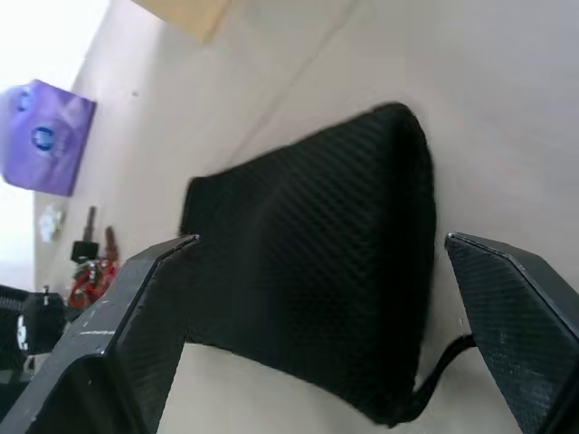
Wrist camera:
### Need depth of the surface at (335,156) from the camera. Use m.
Close to 0.125 meters.

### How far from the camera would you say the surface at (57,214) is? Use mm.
About 472 millimeters from the camera.

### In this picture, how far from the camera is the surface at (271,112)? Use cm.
The surface at (271,112) sits about 20.0 centimeters away.

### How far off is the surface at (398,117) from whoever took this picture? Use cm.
Looks like 11.6 centimeters.

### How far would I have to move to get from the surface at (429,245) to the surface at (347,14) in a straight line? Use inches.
4.8 inches

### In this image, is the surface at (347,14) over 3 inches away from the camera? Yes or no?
yes

